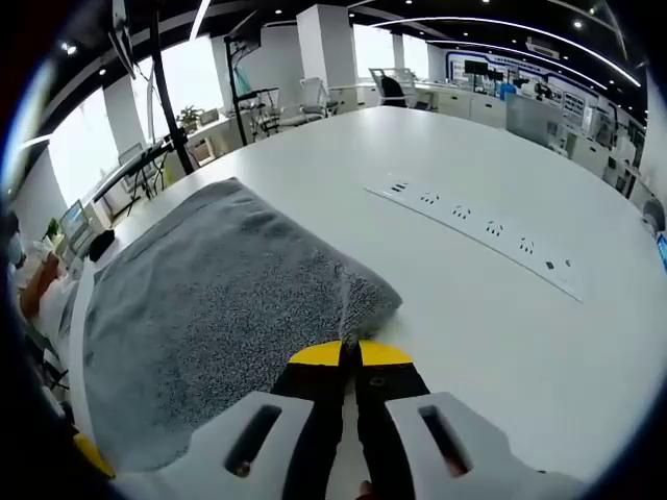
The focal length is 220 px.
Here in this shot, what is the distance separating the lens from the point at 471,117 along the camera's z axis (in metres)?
1.742

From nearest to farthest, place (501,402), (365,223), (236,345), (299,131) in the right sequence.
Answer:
1. (501,402)
2. (236,345)
3. (365,223)
4. (299,131)

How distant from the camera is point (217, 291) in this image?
0.161m

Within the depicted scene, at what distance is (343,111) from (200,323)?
13.279ft

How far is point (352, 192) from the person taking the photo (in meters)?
0.271

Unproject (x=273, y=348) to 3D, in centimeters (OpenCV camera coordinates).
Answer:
(-4.6, 6.7, 12.5)

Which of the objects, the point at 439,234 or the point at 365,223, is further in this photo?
the point at 365,223

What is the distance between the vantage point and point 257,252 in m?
0.190

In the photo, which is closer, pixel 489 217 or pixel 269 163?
pixel 489 217

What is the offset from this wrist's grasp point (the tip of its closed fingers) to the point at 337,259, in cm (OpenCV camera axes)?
(-1.7, -4.3, 4.5)

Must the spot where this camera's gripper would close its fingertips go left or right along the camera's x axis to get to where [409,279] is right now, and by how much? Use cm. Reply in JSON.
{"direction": "right", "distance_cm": 3.9}

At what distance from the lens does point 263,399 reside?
0.185ft

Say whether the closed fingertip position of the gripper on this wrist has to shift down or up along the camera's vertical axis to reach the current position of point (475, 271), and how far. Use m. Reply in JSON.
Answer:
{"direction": "up", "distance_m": 0.032}

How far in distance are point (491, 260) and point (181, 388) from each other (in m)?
0.273

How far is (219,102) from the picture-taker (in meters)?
3.297

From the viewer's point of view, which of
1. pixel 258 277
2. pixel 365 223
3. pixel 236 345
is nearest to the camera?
pixel 236 345

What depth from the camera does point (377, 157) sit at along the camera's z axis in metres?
0.348

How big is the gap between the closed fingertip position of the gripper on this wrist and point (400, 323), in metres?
0.029

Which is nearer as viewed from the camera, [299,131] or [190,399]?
[190,399]

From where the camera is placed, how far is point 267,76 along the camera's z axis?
3358 millimetres

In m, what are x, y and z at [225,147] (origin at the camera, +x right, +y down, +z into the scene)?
(-1.629, -1.315, 2.501)

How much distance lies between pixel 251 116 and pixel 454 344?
2272 millimetres

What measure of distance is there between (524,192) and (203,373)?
0.428m

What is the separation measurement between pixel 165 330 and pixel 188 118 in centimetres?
308.6

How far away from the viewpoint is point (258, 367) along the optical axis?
0.380ft

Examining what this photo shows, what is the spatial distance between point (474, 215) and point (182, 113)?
327.7cm

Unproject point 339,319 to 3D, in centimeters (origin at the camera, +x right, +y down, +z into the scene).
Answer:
(-0.4, 4.9, 13.6)
